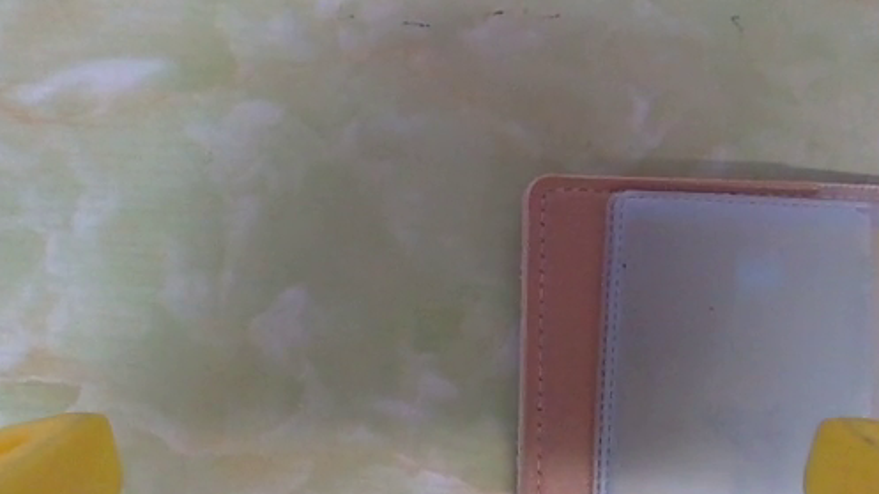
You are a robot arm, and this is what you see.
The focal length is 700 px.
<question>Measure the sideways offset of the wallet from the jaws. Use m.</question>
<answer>right 0.048</answer>
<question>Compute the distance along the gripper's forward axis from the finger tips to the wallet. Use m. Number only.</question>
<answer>0.038</answer>
